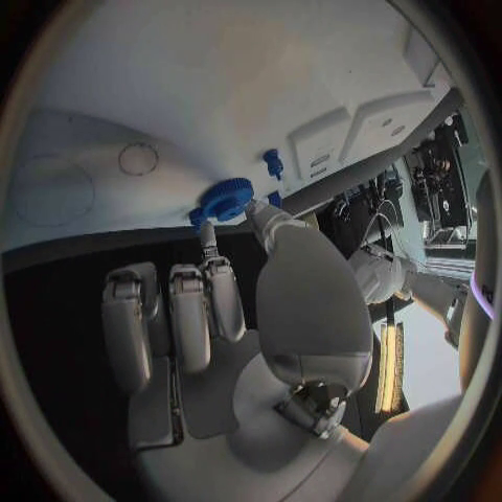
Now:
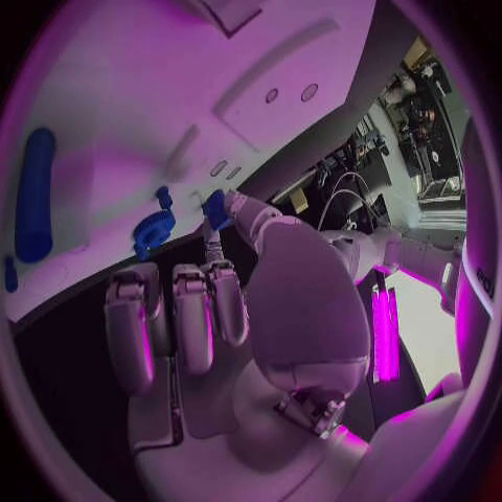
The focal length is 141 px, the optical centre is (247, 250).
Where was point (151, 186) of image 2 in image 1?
[274, 138]
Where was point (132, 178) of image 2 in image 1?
[281, 111]
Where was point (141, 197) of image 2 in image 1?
[258, 144]
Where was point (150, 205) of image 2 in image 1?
[250, 162]
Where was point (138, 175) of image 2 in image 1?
[286, 113]
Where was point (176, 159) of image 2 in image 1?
[312, 127]
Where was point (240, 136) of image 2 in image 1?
[347, 140]
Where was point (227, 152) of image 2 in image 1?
[331, 149]
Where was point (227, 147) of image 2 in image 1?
[335, 145]
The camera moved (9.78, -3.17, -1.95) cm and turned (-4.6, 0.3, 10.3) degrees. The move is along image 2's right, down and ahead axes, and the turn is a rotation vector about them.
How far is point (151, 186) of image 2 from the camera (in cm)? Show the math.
Match in image 1: (274, 138)
Lens distortion: too large to triangulate
Estimated depth ≈ 10.9 cm
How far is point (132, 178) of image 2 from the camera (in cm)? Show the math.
Match in image 1: (281, 111)
Lens distortion: too large to triangulate
Estimated depth ≈ 8.3 cm
